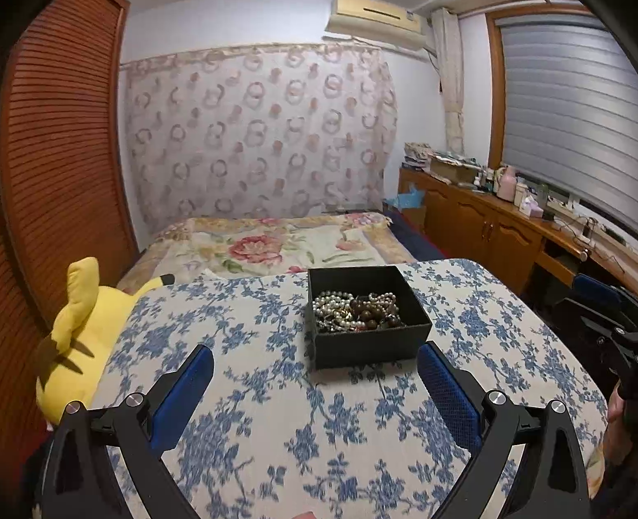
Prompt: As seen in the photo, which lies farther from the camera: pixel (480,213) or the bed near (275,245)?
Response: pixel (480,213)

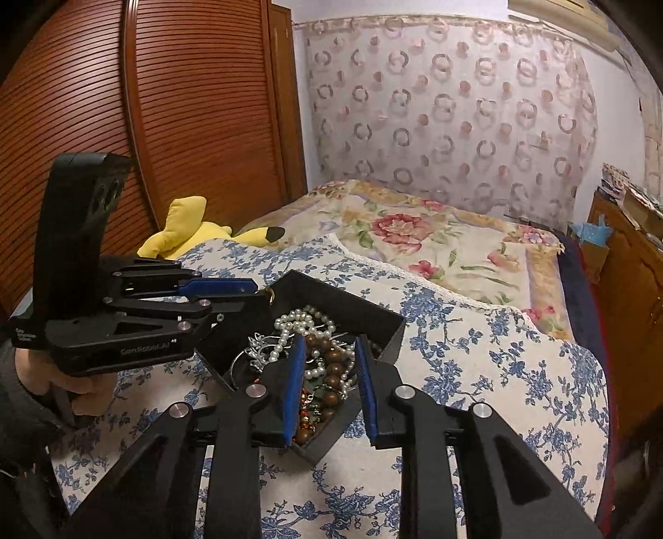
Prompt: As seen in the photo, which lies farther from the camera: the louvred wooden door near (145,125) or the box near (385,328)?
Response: the louvred wooden door

